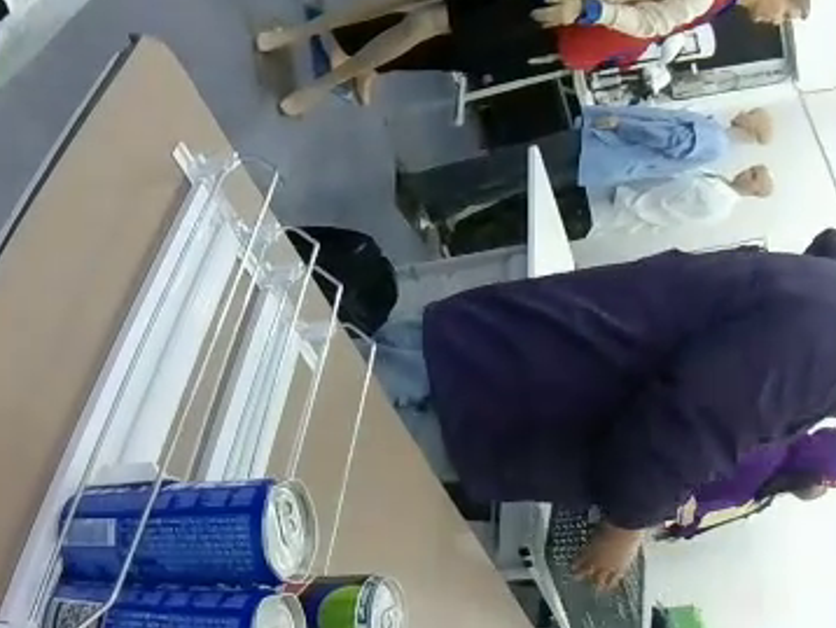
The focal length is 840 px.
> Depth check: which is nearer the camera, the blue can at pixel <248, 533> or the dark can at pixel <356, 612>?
the blue can
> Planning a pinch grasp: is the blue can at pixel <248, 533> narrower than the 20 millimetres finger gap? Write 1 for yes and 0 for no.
0
